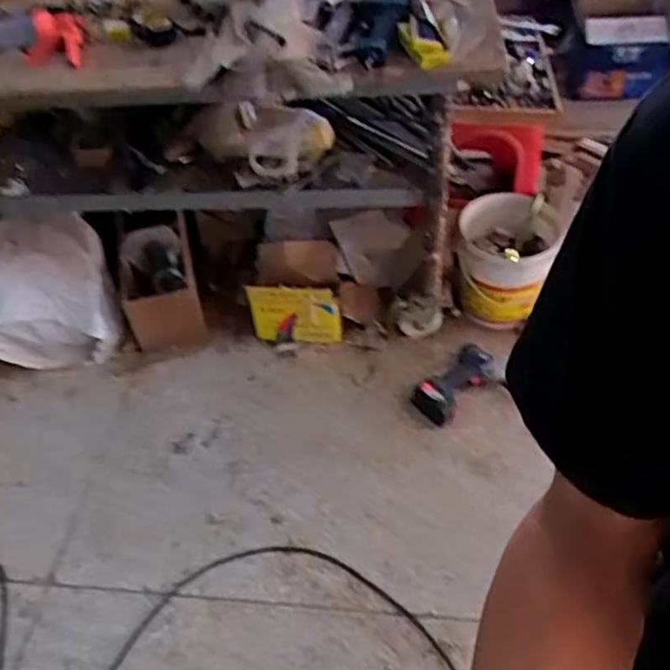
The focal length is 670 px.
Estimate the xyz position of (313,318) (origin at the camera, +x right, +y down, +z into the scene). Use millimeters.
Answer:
(-61, -47, 1865)

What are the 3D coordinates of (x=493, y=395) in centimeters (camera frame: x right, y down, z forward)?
(40.9, 15.7, 172.2)

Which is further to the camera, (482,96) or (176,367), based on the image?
(176,367)

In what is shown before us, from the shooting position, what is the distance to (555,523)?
16.25 inches

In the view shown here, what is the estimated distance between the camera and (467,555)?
1.484 m

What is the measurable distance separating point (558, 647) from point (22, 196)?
1.706 meters

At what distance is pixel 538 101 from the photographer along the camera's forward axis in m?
1.738

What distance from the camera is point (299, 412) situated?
1.804 metres

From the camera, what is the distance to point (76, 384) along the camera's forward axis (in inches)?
75.00

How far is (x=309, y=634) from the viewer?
1.416 metres

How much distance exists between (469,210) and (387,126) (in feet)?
1.109

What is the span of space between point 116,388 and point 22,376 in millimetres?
283

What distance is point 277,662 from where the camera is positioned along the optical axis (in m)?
1.380

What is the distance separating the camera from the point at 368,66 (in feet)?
4.202

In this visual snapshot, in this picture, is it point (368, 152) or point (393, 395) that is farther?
point (393, 395)

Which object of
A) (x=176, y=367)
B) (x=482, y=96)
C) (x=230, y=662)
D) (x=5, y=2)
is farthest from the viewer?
(x=176, y=367)

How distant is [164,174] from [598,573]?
4.956 ft

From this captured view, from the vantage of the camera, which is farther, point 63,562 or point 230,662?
point 63,562

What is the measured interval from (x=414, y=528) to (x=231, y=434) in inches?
20.61

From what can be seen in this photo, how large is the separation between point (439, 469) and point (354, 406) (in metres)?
0.298

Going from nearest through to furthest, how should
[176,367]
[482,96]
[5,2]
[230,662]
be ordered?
[230,662] < [5,2] < [482,96] < [176,367]

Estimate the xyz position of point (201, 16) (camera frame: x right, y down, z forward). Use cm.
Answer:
(-32.5, -77.2, 159.2)

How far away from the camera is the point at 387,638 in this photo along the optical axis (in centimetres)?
140.2
